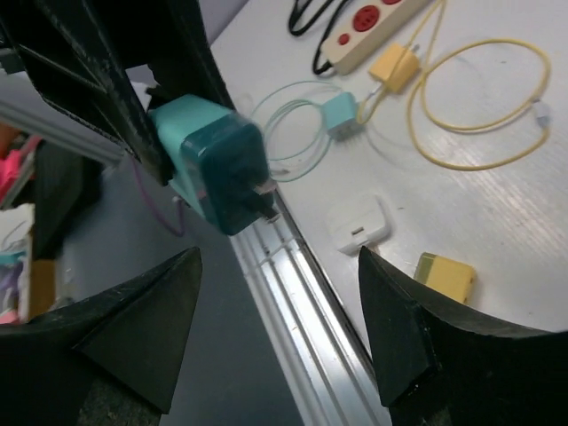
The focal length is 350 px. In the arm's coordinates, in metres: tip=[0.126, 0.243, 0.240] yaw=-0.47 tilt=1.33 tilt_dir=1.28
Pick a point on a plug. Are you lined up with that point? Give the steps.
Plug: at (217, 173)
Going straight down, the gripper lands at: (278, 254)
Error right in the picture ≈ 0.012 m (as if seen from straight overhead; perspective puts the point's pixel left of the landing spot)
Error up in the picture ≈ 0.015 m
Picture right, in the arm's axes = (cos(yaw), sin(yaw)) = (cos(-0.47), sin(-0.47)) = (0.892, -0.453)
Picture up, in the arm's axes = (-sin(yaw), cos(yaw)) = (0.453, 0.892)
Move = error right · picture right + error up · picture up = 0.012 · (0.892, -0.453) + 0.015 · (0.453, 0.892) = (0.017, 0.008) m
Target = tip + move = (0.126, 0.243) + (0.017, 0.008) = (0.143, 0.251) m
Distance to move = √(0.017² + 0.008²) = 0.019 m
Lined up (within 0.02 m)? 0.019 < 0.02, so yes
